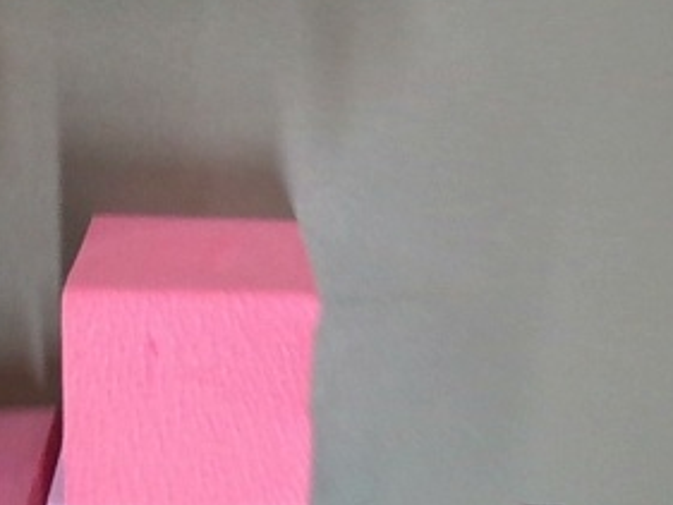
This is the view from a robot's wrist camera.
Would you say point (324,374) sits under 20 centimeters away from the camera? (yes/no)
no
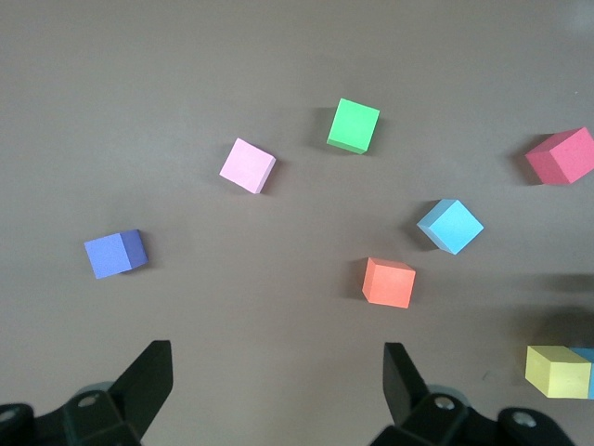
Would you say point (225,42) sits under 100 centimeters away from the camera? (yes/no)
yes
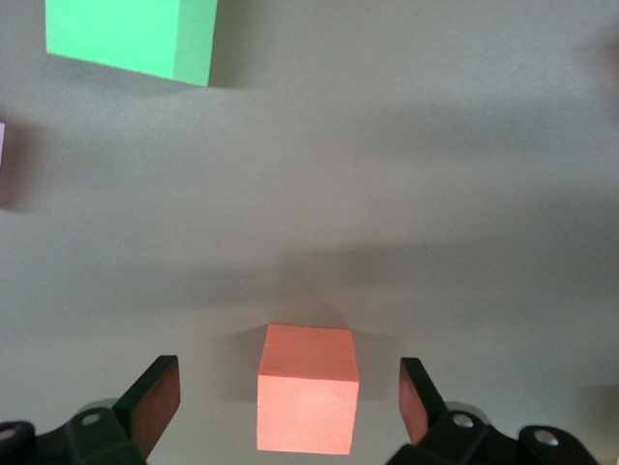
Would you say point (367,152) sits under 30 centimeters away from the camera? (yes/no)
yes
